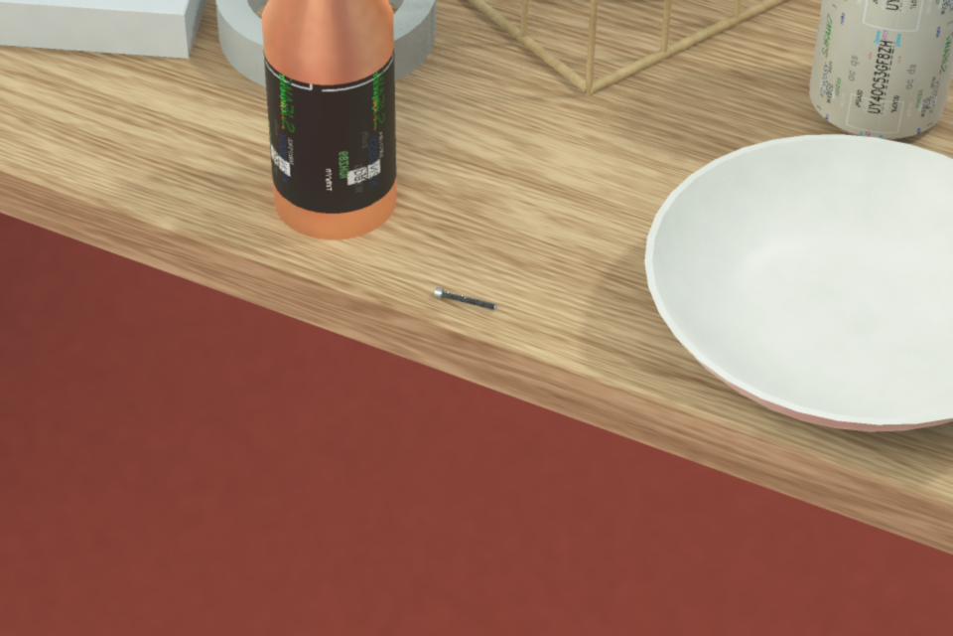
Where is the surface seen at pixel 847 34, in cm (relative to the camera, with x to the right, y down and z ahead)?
(16.2, -12.4, 95.2)

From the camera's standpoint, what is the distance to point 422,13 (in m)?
1.014

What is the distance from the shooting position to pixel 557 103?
3.298 ft

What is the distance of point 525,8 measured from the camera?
3.352 ft

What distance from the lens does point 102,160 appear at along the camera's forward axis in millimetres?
972

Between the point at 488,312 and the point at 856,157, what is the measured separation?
173 millimetres

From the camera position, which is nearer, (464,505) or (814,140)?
(814,140)

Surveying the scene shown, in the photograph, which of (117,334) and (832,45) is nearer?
(832,45)

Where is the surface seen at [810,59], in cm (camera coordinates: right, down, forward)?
(15.8, -12.3, 103.2)

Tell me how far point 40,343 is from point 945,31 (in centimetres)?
108.8

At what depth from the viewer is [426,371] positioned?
1839 millimetres

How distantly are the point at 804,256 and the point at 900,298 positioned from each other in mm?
45

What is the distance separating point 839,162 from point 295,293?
0.786 ft

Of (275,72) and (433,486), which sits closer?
(275,72)

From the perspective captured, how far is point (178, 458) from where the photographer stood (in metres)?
1.764

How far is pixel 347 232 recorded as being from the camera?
93.4 cm

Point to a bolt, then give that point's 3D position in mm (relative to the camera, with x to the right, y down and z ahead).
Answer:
(462,298), at (-6, -8, 906)

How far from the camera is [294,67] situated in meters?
0.875
